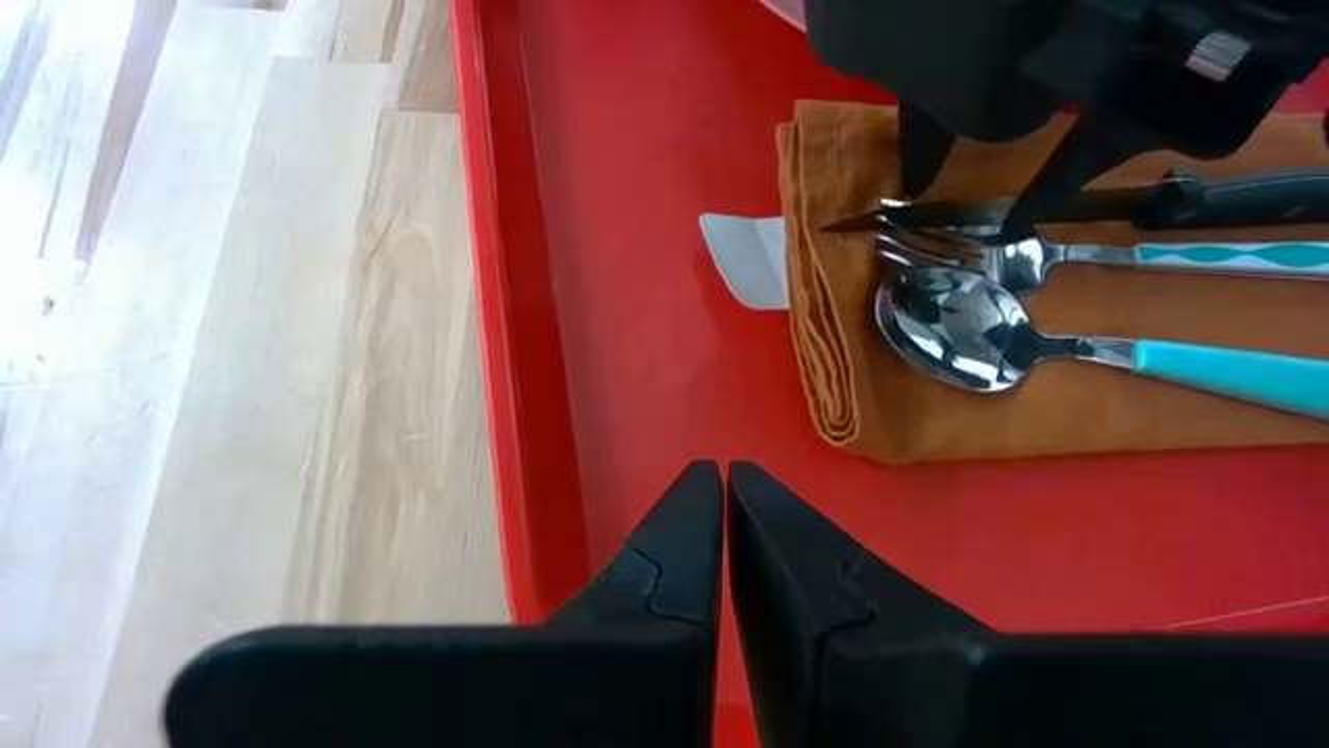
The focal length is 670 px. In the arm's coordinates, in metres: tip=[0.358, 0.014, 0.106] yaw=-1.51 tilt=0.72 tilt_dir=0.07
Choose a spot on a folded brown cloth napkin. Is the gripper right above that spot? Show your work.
Folded brown cloth napkin: pixel (1080, 366)
Going straight down, the gripper lands at: (708, 565)
Gap right in the image ≈ 0.122 m
Gap up in the image ≈ 0.060 m
Image right, in the arm's axes = (cos(yaw), sin(yaw)) = (cos(-1.51), sin(-1.51)) = (0.061, -0.998)
Image up, in the arm's axes = (-sin(yaw), cos(yaw)) = (0.998, 0.061)
Move = gap right × image right + gap up × image up = 0.122 × (0.061, -0.998) + 0.060 × (0.998, 0.061) = (0.067, -0.118) m
Target = tip + move = (0.358, 0.014) + (0.067, -0.118) = (0.425, -0.104) m
Length of the move = √(0.067² + (-0.118)²) = 0.136 m
Lined up (within 0.02 m)? 0.136 ≥ 0.02, so no
